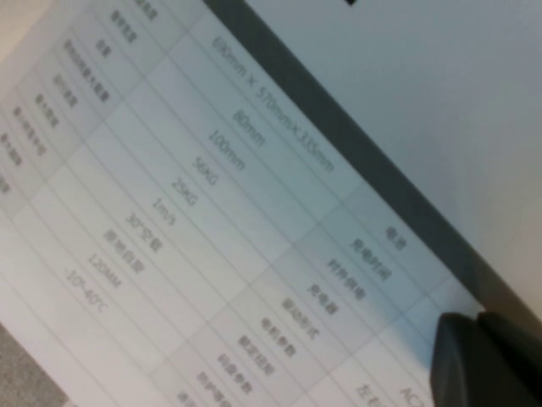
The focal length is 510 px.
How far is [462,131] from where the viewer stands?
0.123m

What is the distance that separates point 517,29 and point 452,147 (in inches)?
1.20

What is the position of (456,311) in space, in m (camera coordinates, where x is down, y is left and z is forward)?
(0.023, -0.045, 0.125)

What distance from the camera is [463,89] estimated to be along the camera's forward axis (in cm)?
12.3

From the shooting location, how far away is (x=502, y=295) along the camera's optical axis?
0.123 m

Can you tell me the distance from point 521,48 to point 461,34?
0.046 feet

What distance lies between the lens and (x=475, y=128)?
12.3 cm

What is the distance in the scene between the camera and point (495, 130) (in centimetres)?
12.2

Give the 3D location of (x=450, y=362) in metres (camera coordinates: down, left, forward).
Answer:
(0.029, -0.036, 0.103)

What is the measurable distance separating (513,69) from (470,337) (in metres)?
0.064

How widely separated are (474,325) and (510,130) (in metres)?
0.047

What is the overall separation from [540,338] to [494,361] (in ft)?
0.122

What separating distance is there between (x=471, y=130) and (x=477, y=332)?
0.158ft

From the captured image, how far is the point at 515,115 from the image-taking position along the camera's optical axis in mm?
121

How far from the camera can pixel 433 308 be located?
126 mm

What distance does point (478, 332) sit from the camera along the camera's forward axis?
0.338 ft

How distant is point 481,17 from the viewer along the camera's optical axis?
0.399 ft

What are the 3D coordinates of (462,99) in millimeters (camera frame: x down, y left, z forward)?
(-27, -46, 123)
